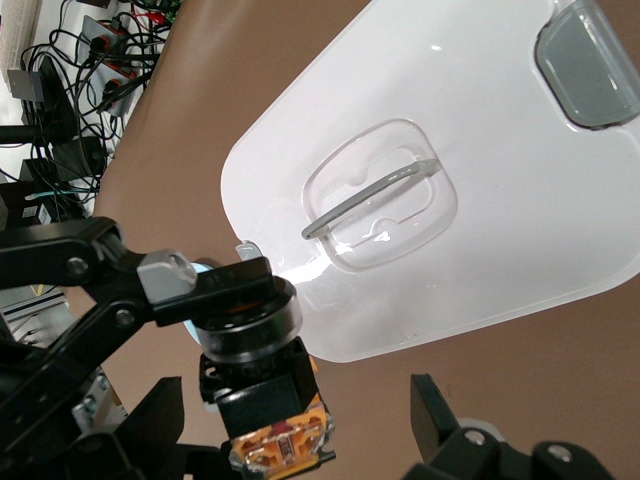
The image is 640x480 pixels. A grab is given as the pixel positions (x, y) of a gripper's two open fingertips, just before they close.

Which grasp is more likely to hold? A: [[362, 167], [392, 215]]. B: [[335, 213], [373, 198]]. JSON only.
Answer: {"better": "A", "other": "too_narrow"}

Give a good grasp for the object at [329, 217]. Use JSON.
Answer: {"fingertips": [[356, 181], [374, 215]]}

